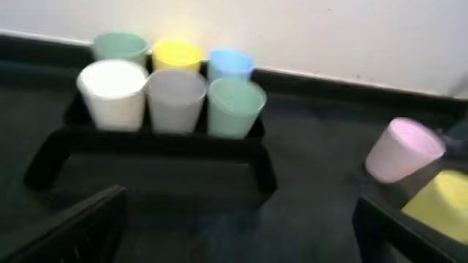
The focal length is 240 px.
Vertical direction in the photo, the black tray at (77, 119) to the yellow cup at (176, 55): up.
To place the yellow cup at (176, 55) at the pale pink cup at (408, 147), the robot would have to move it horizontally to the right in the image.
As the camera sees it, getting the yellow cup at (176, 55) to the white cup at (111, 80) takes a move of 5.7 centimeters to the left, 5.8 centimeters down and 8.6 centimeters back.
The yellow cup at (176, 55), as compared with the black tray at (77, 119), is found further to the right in the image.
